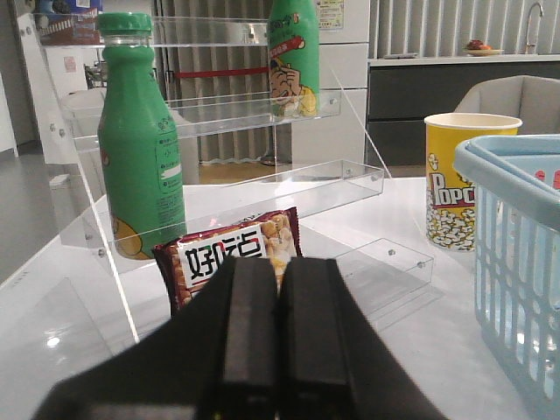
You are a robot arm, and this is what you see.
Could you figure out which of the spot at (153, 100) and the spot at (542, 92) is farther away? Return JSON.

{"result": "spot at (542, 92)"}

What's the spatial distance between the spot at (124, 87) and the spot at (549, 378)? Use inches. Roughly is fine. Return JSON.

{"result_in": 15}

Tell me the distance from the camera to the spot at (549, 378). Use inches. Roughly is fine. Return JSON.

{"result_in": 12}

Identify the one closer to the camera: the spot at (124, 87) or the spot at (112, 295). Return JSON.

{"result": "spot at (124, 87)"}

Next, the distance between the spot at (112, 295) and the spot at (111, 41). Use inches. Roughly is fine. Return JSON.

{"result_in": 12}

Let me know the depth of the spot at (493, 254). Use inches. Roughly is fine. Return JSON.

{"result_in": 15}

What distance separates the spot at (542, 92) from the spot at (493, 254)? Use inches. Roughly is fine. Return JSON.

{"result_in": 56}

